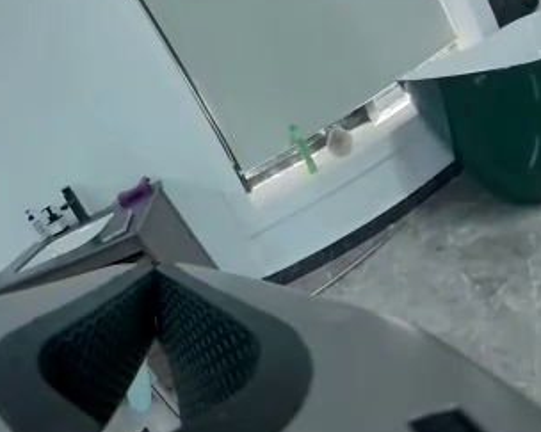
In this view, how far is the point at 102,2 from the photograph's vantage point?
730mm

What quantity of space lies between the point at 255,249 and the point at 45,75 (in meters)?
1.277

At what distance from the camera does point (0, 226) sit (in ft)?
3.263

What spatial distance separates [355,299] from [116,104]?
1.287 meters

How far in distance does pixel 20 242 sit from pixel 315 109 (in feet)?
5.543

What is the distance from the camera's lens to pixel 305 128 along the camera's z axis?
131.1cm

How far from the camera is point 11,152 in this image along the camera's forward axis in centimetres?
86.0

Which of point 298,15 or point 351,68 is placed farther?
point 351,68

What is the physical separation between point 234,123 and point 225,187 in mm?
301

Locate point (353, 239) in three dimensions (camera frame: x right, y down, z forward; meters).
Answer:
(0.403, 0.118, 1.438)

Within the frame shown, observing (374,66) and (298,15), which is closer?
(298,15)

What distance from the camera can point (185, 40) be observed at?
0.992 metres

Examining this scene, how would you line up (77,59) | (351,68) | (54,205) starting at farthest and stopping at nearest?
1. (351,68)
2. (54,205)
3. (77,59)

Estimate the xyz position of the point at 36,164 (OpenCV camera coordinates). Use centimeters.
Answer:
(-105.8, -18.6, 92.0)

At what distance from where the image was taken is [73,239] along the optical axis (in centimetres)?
97.6

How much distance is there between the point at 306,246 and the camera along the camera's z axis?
139.4 cm

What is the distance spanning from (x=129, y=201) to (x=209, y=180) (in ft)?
1.166

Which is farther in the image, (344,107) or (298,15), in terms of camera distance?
(344,107)

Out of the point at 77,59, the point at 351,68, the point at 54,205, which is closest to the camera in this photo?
the point at 77,59

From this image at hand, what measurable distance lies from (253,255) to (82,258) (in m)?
0.812

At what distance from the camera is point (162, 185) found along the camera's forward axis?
1108mm

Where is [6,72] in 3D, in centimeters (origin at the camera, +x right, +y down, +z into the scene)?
(-116.4, -61.6, 70.1)

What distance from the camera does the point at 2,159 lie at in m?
0.859
